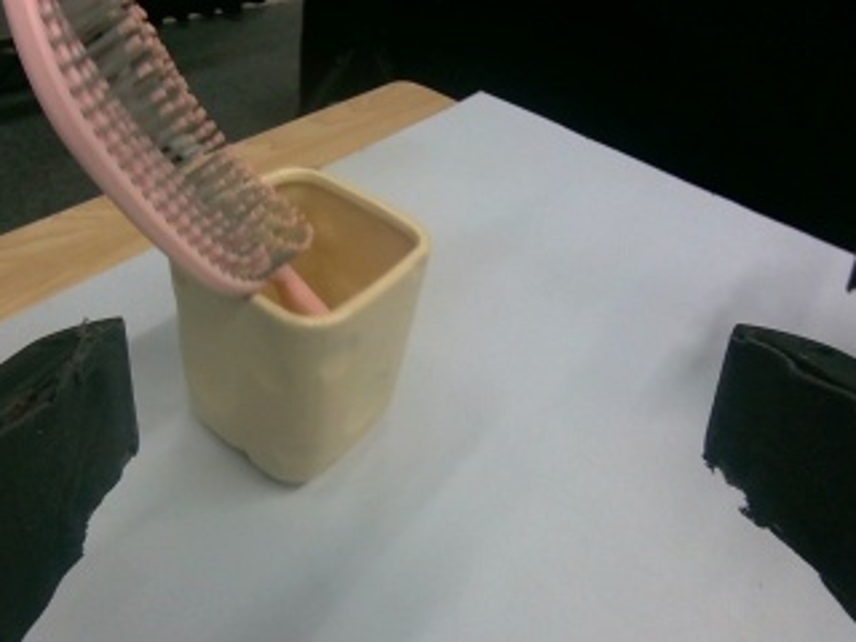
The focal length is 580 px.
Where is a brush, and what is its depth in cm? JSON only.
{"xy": [135, 127], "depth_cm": 14.9}
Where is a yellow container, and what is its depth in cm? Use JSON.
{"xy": [290, 373], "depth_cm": 20.8}
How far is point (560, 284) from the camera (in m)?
0.401
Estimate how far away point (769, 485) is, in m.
0.075
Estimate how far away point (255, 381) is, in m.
0.223
